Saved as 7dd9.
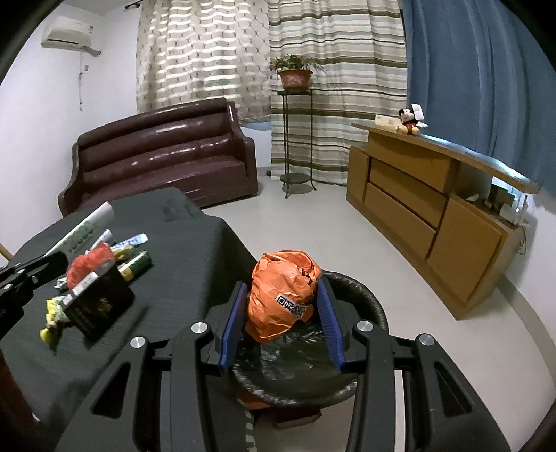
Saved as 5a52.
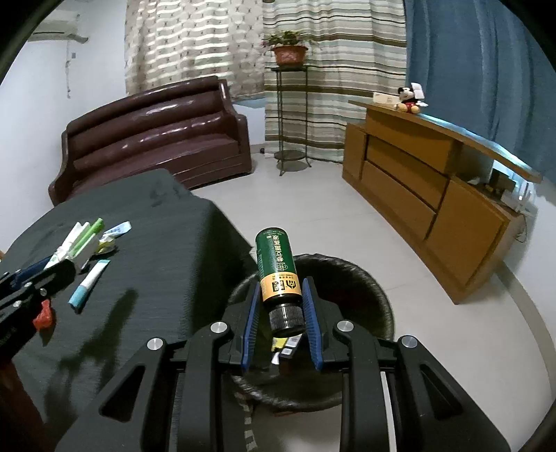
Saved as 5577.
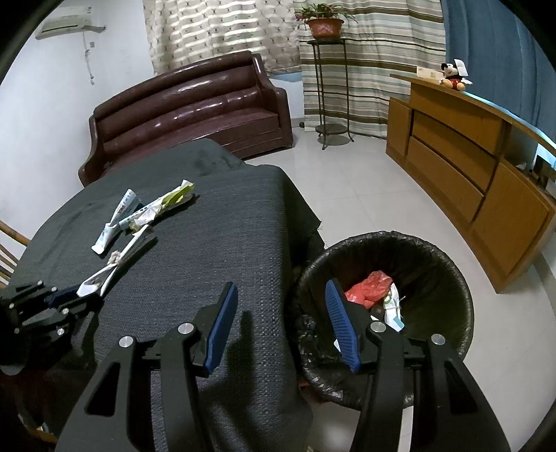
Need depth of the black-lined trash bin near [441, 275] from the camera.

approx. 0.23 metres

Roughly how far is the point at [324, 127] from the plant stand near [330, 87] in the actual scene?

approx. 0.46 metres

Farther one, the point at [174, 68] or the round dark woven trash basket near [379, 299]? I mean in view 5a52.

the point at [174, 68]

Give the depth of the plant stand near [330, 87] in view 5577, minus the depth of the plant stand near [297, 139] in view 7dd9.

-0.37 metres

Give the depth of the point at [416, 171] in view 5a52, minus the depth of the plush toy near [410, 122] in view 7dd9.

-0.13 metres

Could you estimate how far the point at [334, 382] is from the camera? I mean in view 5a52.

approx. 0.21 metres

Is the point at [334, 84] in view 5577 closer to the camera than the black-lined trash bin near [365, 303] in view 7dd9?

no

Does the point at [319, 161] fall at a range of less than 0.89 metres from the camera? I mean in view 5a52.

no

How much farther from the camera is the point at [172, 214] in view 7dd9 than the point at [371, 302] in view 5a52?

0.17 metres

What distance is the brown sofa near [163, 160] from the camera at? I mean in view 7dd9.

approx. 1.73 metres

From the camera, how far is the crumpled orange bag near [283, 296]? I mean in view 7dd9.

approx. 0.11 metres

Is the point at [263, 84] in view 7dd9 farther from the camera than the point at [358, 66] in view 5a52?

yes

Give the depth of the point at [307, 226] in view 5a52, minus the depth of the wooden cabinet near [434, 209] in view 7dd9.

0.43 metres

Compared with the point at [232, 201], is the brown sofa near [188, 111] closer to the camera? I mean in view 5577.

no

